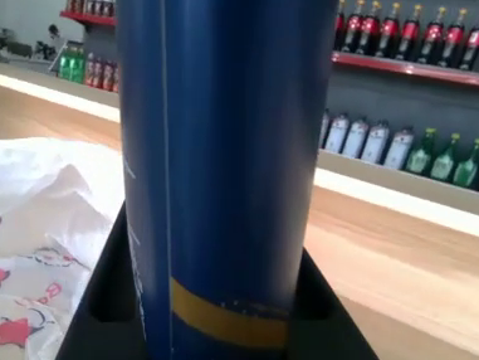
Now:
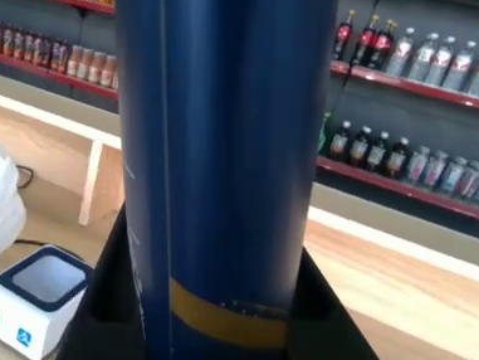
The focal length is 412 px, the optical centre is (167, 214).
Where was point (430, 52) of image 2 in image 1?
out of view
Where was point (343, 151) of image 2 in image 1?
out of view
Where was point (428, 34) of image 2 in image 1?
out of view
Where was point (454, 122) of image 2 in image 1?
out of view
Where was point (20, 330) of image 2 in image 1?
out of view
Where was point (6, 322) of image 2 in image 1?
out of view
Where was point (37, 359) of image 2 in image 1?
out of view
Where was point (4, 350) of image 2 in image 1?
out of view
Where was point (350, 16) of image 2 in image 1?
out of view
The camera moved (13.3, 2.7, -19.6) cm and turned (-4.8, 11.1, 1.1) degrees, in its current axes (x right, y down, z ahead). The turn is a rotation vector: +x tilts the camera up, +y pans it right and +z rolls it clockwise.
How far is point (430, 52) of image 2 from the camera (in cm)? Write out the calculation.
Match in image 1: out of view, so can't triangulate
Estimated depth ≈ 180.1 cm
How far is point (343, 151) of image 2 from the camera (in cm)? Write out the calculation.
Match in image 1: out of view, so can't triangulate
Estimated depth ≈ 204.4 cm
